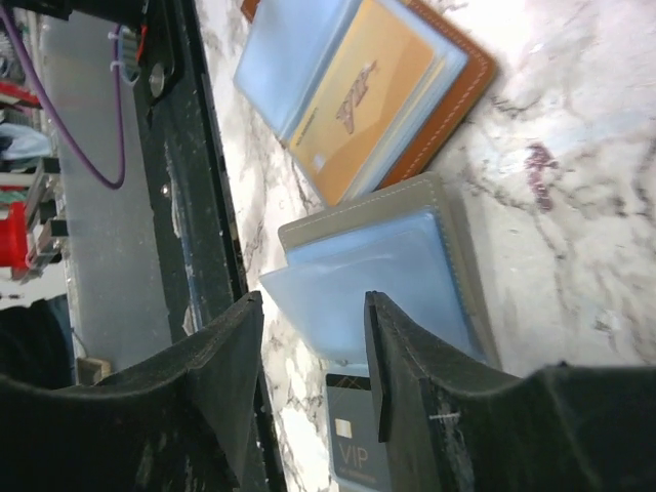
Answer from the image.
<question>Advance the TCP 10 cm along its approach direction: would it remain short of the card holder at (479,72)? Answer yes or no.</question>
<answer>No</answer>
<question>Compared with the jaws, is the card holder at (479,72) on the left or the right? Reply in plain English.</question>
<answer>Relative to the end effector, the card holder at (479,72) falls on the right.</answer>
